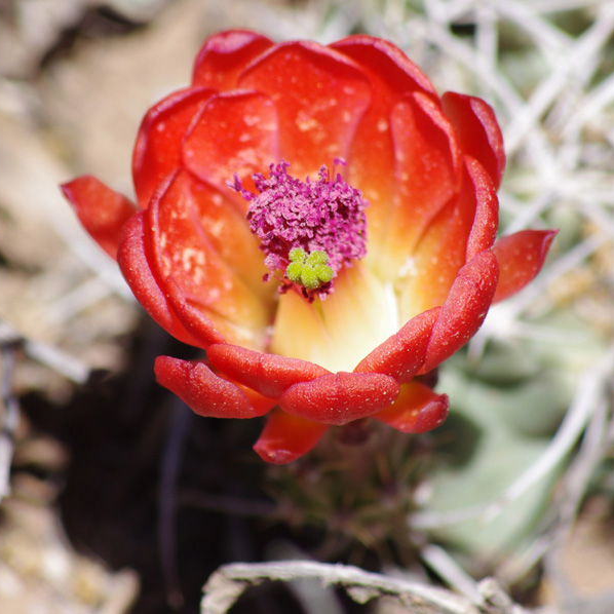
Operator: Estimate the distance from the camera to the flower center @ (306, 227). Reply in plain English.
Robot: The depth at the flower center @ (306, 227) is 118mm.
Operator: Now find how far the red flower @ (313, 240) is from the orange petal @ (379, 123). Reply in plain English.
Robot: The straight-line distance between the orange petal @ (379, 123) and the red flower @ (313, 240) is 16mm.
Operator: The red flower @ (313, 240) — depth? Reply in plain English.
Robot: From the viewpoint of this photo, the red flower @ (313, 240) is 119mm away.
Operator: Give the depth of the orange petal @ (379, 123) relative to the camera. Reply in plain English.
Robot: The depth of the orange petal @ (379, 123) is 122mm.
